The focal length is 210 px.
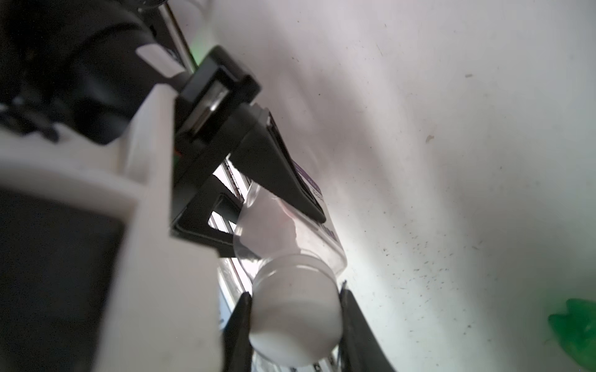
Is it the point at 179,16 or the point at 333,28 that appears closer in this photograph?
the point at 333,28

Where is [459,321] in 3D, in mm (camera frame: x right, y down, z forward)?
(193, 153, 246)

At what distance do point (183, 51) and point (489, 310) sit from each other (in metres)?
0.485

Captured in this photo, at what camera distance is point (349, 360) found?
2.58 inches

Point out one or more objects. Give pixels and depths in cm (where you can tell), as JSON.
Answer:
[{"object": "clear bottle", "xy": [309, 241]}, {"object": "white cap", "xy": [295, 325], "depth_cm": 8.1}]

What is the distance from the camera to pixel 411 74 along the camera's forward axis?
249mm

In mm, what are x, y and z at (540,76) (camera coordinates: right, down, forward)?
(275, -113, 235)

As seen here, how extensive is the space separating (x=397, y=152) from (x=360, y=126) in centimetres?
5.3

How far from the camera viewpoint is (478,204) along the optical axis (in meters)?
0.243

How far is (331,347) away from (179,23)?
0.372 m

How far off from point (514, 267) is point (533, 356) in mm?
97

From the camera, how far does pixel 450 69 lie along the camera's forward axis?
0.245 m

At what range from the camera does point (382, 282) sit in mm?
255

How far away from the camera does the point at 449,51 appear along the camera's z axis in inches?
9.63

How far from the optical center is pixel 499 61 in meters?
0.239

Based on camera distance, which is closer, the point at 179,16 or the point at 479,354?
the point at 479,354

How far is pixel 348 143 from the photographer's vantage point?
258mm
